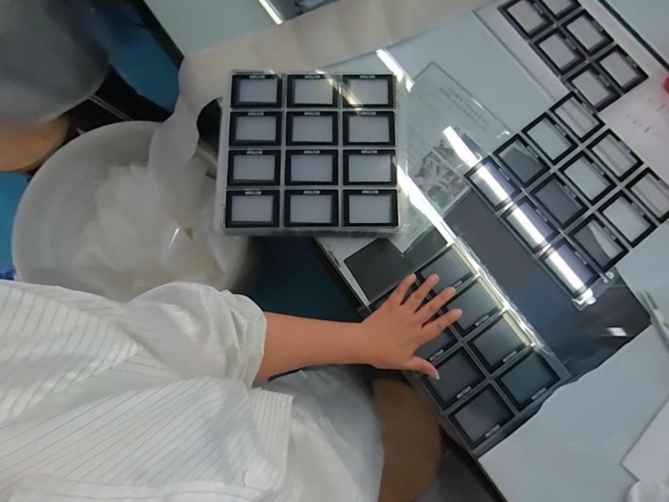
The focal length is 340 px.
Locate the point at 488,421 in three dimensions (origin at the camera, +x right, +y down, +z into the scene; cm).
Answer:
(23.7, 26.2, 52.6)

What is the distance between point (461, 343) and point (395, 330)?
121 mm

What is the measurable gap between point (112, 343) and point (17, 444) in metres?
0.071

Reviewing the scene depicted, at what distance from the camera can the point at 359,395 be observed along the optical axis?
643 mm

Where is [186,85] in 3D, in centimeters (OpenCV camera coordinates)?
(-29.5, -33.0, 68.6)

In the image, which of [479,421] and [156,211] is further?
[156,211]

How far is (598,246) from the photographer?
575mm

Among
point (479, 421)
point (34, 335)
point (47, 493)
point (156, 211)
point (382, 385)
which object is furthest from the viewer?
point (156, 211)

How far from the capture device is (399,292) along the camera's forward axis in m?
0.547

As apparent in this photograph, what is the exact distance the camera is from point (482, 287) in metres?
0.560

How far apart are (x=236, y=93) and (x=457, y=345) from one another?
0.546 metres

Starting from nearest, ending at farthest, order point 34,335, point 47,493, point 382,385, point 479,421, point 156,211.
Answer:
point 47,493, point 34,335, point 479,421, point 382,385, point 156,211

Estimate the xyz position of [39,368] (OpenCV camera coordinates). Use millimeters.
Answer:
(-147, 58, 170)

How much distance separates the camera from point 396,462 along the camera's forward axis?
0.780 meters

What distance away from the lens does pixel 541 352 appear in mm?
540

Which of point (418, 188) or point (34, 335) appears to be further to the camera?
point (418, 188)

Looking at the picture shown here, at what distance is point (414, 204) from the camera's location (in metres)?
0.589

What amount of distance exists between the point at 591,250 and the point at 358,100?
462 millimetres

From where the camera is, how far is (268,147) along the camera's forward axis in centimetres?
56.0

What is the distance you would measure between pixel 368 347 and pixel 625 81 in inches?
26.53

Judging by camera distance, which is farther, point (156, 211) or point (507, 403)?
point (156, 211)

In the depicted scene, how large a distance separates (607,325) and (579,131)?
337 mm

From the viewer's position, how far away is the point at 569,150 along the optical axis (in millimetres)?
602
